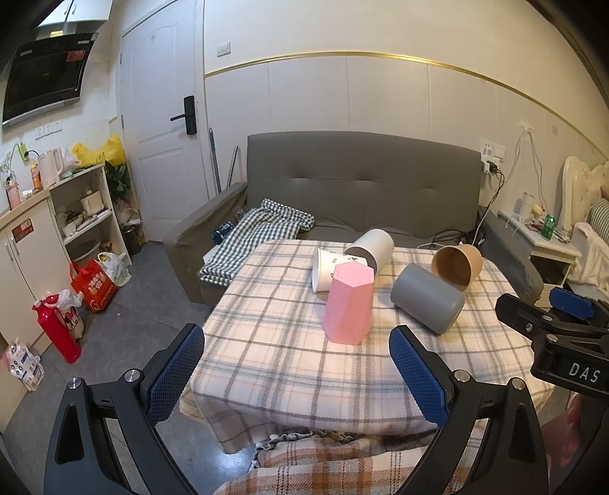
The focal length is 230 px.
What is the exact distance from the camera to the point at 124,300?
112.7 cm

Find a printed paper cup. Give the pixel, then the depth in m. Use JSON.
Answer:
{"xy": [324, 272], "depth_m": 0.346}

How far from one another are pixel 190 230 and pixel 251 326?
64.4cm

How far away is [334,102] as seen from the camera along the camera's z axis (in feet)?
3.023

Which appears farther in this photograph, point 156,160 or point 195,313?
point 156,160

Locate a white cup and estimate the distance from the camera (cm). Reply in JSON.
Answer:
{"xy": [371, 248], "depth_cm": 37.5}

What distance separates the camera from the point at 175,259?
798 mm

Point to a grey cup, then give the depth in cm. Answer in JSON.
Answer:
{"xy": [428, 299], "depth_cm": 27.8}

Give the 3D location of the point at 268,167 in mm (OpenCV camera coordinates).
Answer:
(-130, -452, 1068)

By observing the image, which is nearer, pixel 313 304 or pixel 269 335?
pixel 269 335

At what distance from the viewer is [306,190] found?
1.053 metres

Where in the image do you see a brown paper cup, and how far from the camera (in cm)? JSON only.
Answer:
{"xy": [456, 264], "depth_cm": 39.3}

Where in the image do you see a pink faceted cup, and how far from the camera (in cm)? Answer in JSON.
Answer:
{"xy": [348, 304], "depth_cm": 25.8}

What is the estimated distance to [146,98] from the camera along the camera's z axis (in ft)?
3.574

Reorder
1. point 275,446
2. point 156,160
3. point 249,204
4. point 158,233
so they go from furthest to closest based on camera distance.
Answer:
1. point 158,233
2. point 156,160
3. point 249,204
4. point 275,446

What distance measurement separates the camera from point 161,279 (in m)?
1.310

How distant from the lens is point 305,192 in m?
1.057

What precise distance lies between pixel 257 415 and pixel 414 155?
3.469 ft

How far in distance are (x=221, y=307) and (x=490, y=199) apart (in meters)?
1.314

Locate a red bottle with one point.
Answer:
(57, 331)

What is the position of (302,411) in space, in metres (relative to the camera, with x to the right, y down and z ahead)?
(0.007, 0.159, 0.211)

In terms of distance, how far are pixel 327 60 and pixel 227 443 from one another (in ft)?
4.453

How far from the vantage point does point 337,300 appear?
268 millimetres
